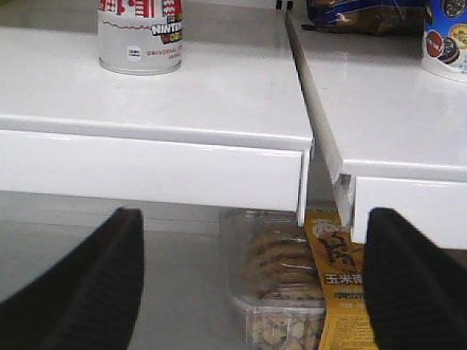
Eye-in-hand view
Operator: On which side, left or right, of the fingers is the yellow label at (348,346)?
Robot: Right.
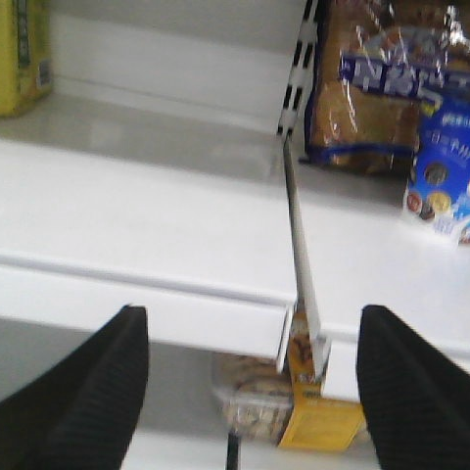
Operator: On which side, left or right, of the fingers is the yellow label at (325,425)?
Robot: Right.
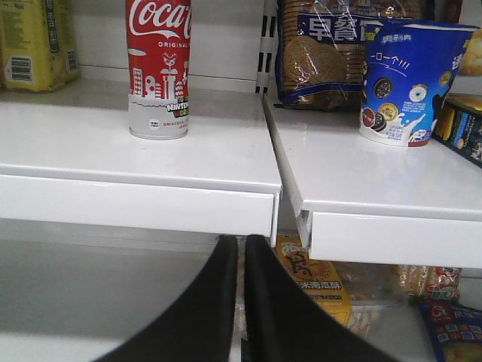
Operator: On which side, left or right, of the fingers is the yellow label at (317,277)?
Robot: Right.
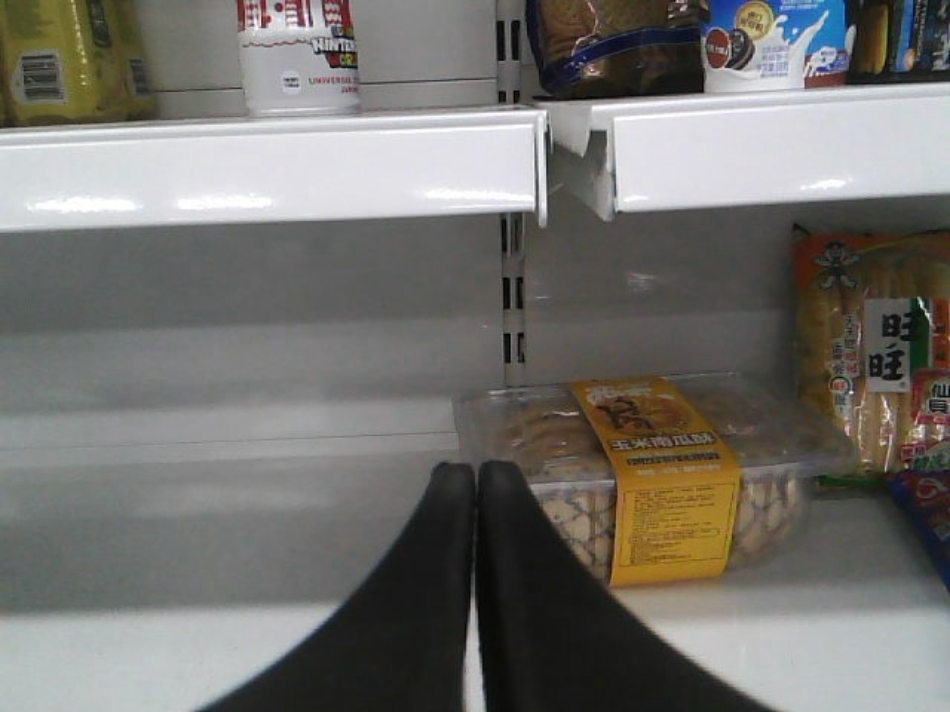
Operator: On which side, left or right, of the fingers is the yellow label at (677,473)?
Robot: Right.
